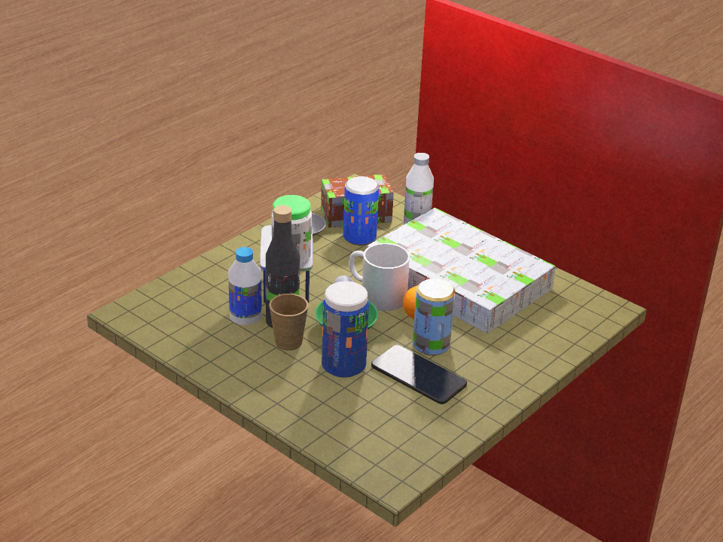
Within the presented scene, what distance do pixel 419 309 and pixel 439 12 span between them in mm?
807

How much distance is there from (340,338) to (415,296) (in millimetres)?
218

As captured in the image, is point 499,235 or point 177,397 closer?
point 499,235

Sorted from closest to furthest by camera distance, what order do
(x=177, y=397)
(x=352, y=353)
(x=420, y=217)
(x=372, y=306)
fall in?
(x=352, y=353)
(x=372, y=306)
(x=420, y=217)
(x=177, y=397)

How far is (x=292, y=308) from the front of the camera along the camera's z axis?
217.0cm

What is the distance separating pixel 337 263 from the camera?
239.0cm

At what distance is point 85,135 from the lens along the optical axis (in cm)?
456.7

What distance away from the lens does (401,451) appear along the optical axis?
1955mm

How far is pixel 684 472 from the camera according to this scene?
317.9cm

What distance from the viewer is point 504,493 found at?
3.092 meters

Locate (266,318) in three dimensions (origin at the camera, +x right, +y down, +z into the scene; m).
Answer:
(-0.170, 0.085, 2.220)

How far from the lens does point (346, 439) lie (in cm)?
197.3

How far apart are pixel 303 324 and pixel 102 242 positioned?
1.983 meters

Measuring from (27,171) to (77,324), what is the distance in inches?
37.27

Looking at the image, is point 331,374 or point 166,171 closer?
point 331,374

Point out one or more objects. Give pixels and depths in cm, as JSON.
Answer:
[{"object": "mug", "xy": [383, 274], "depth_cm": 222.2}, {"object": "box", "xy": [472, 267], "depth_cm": 229.9}]

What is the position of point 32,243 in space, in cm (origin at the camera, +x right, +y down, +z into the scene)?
(-104.5, -8.7, 395.4)

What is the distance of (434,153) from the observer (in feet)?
9.242
